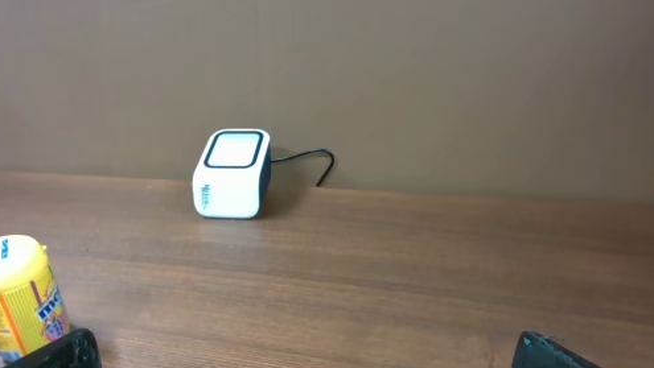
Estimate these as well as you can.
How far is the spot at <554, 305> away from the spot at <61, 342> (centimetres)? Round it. That's roughly 42 centimetres.
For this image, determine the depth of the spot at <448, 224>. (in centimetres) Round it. Roughly 54 centimetres.
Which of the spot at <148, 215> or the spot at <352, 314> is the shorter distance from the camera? The spot at <352, 314> is closer.
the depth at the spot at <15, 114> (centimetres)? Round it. Its depth is about 71 centimetres.
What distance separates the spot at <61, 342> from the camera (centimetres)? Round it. That's 8 centimetres.
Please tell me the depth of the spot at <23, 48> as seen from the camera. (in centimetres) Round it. That's 66 centimetres.
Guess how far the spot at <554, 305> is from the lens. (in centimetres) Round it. Looks like 40 centimetres.
